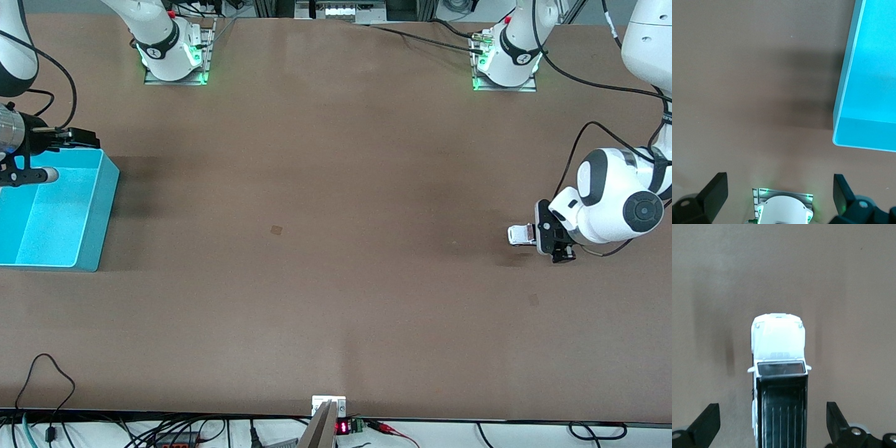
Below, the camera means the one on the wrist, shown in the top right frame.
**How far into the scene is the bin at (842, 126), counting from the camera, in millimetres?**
The bin at (842, 126) sits about 392 mm away.

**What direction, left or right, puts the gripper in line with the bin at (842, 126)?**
Right!

